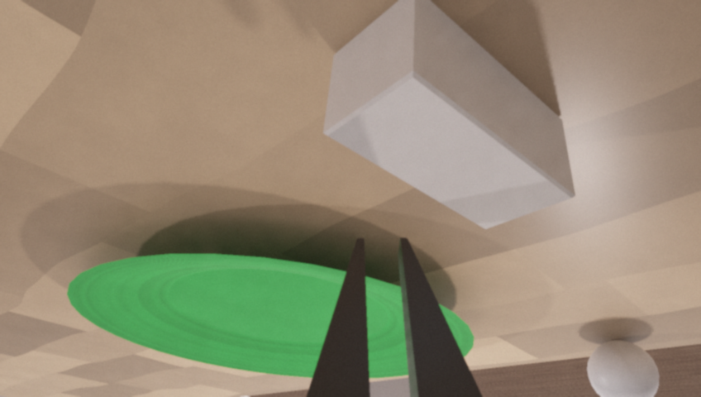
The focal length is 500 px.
right of the claw: the plate located at (241, 311)? (yes/no)
Answer: no
Of the ball located at (622, 370) and the box located at (446, 117), which is nearer to your fingertips?
Answer: My pick is the box.
am i left of the surface at (207, 117)
(yes/no)
Answer: no
distance left right from fingers to the surface at (192, 132)?
Answer: Approximately 0.063 meters left.
For the next grasp on the surface at (557, 284), shift left or shift right?
Answer: Right, judging by the image.
How far away along the pointing direction is the plate located at (241, 311) from the gripper fingertips?
Answer: The plate located at (241, 311): 0.083 meters.
How far away along the pointing direction is the surface at (557, 284) from the gripper fingertips?
Answer: Around 0.054 meters to go.
